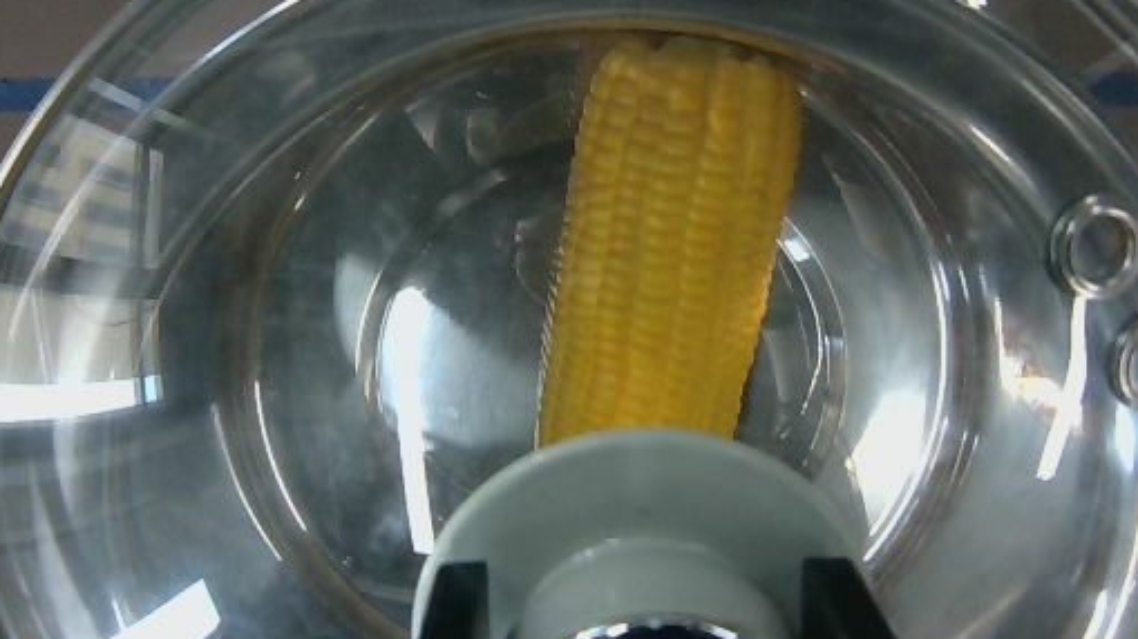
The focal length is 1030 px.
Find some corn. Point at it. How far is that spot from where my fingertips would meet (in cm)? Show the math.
Where the fingertips would meet: at (644, 616), depth ≈ 16.0 cm
Corn: at (687, 139), depth ≈ 21.7 cm
Ahead = object depth - fingertip depth = 21.7 - 16.0 = 5.7 cm
Right of the fingertips ≈ 1.3 cm
Down from the fingertips ≈ -7.9 cm
Straight-line distance = √(ahead² + right² + down²) = √(5.7² + 1.3² + (-7.9)²) = 9.8 cm
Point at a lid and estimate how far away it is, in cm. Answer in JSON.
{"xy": [251, 307], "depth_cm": 24.4}
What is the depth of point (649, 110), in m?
0.22
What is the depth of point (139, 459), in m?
0.21
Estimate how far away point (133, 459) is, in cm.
20.8
